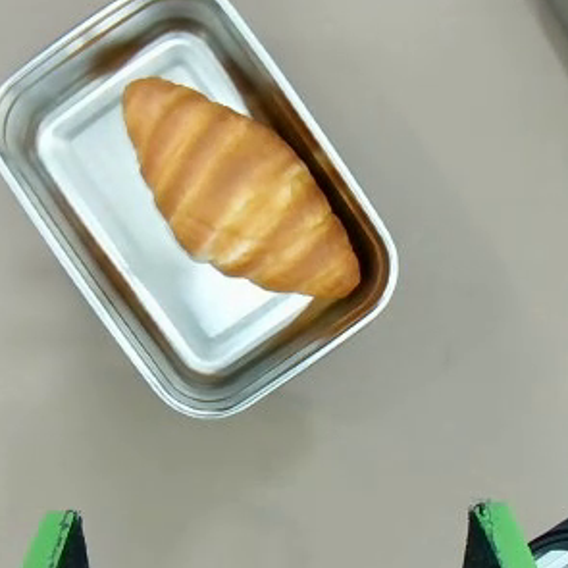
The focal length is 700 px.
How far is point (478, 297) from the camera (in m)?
0.371
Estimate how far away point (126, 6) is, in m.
0.291
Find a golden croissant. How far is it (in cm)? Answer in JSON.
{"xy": [235, 191], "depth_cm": 31.0}
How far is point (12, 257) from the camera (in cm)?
35.5
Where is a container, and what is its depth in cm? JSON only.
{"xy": [212, 341], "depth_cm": 36.5}
